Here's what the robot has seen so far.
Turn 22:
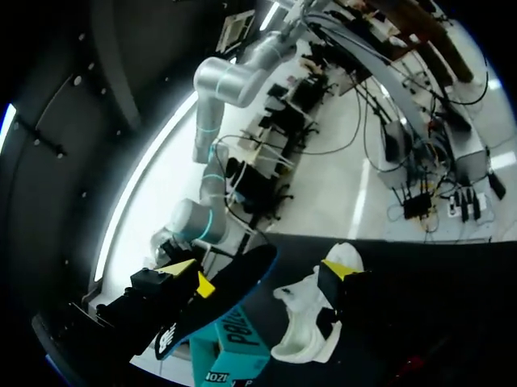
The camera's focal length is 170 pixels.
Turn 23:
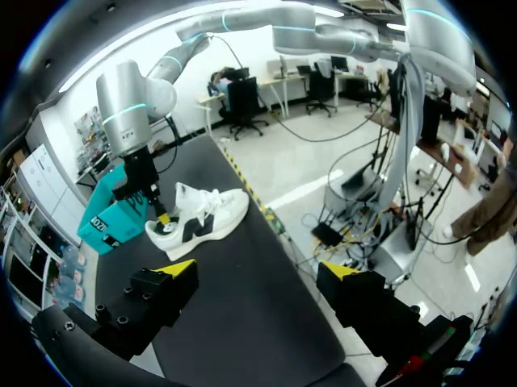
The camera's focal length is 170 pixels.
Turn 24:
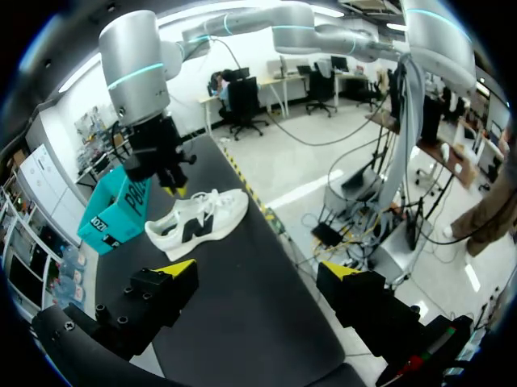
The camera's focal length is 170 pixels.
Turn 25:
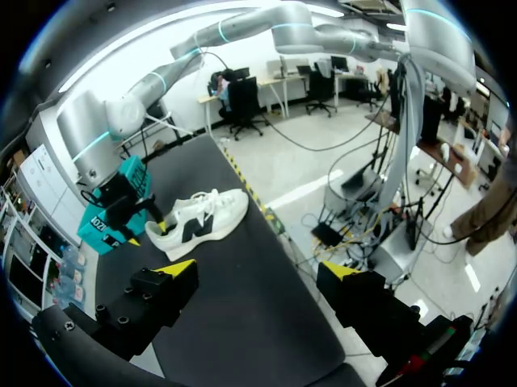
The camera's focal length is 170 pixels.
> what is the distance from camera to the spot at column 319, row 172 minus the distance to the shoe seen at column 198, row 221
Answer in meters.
1.32 m
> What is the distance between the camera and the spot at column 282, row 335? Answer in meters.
0.25 m
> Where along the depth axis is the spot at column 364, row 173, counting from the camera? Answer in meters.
1.07 m
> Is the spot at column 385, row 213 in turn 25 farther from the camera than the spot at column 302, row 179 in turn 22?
Nope
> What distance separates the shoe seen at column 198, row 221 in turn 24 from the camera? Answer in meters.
0.40 m
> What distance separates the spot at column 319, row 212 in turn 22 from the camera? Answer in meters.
1.80 m
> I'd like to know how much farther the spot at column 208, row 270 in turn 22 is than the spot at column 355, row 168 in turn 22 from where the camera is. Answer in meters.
1.38 m
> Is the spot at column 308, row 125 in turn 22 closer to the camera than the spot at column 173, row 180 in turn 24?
Nope
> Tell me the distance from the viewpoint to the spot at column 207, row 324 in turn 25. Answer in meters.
0.28 m
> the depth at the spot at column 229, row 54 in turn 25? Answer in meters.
2.27 m
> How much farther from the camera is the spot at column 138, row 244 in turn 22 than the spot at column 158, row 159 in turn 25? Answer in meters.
1.68 m
